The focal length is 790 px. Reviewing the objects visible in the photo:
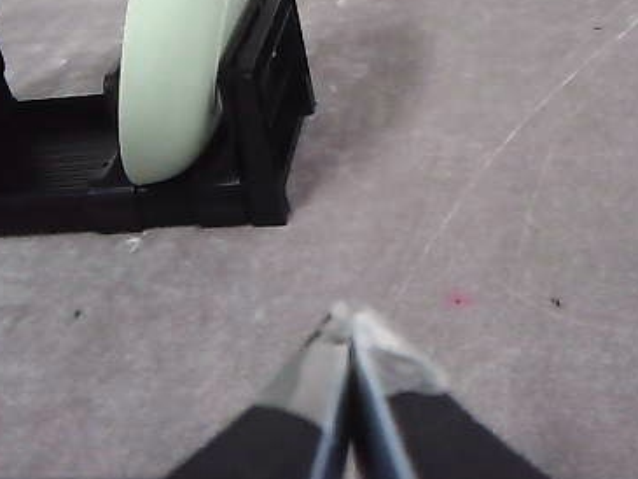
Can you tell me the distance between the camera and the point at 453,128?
412 mm

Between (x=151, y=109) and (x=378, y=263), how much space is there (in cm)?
11.3

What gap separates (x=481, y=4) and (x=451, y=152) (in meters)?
0.193

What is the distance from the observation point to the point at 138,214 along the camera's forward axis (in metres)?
0.378

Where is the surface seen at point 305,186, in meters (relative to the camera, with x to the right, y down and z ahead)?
(-0.007, -0.027, 0.392)

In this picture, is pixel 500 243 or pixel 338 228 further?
pixel 338 228

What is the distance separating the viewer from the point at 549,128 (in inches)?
15.60

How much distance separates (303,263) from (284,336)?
4.4 cm

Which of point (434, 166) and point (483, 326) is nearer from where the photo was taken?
point (483, 326)

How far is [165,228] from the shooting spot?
38.2cm

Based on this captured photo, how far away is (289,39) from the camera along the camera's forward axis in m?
0.406

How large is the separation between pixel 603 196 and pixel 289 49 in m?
0.174

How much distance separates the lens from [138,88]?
0.963ft

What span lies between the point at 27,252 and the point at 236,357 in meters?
0.138

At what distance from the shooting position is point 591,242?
323 millimetres

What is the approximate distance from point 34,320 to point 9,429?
0.191 feet

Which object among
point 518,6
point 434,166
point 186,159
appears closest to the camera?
point 186,159

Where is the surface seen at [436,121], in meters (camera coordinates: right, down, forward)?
(0.064, -0.064, 0.421)

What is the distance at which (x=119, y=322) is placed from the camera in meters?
0.333

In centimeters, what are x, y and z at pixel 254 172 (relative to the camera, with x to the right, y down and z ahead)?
(-2.9, -3.1, 35.6)

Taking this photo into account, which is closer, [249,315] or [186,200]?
[249,315]

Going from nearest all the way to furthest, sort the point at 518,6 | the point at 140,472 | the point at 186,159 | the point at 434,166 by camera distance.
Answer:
the point at 140,472
the point at 186,159
the point at 434,166
the point at 518,6

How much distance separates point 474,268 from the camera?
32.3 centimetres
